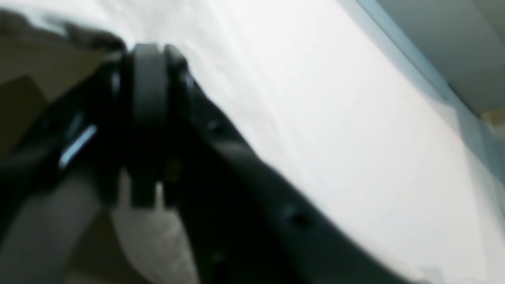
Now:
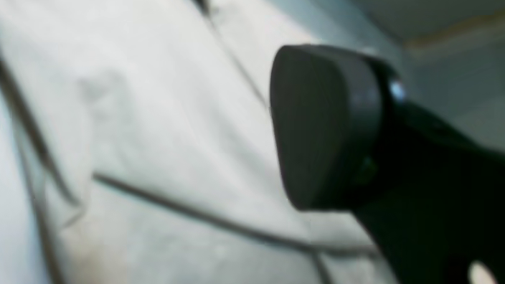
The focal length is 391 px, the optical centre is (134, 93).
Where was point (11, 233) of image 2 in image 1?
[221, 67]
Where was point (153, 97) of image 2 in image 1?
[297, 43]
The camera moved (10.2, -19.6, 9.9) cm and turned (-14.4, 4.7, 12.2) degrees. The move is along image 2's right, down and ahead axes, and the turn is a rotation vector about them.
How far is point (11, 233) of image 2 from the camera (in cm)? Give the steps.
Match in image 1: (221, 67)
Lens distortion: small
Without the rotation = (221, 67) rotated by (14.4, -4.7, -12.2) degrees = (173, -49)
Shift in y = -49 - 233 = -282 px
Pixels from centre = -49 - 93 = -142 px
Depth = (focal length × move down - pixels from centre × move ahead) / shift = (391 × (-19.6) - (-142) × 9.9) / (-282) = (-7663.6 - (-1405.8)) / (-282) = -6257.8 / (-282) = 22.2 cm
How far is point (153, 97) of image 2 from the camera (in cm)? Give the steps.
Match in image 1: (297, 43)
Lens distortion: small
Without the rotation = (297, 43) rotated by (14.4, -4.7, -12.2) degrees = (246, -91)
Shift in y = -91 - 97 = -188 px
Pixels from centre = -91 - 93 = -184 px
Depth = (focal length × move down - pixels from centre × move ahead) / shift = (391 × (-19.6) - (-184) × 9.9) / (-188) = (-7663.6 - (-1821.6)) / (-188) = -5842 / (-188) = 31.1 cm
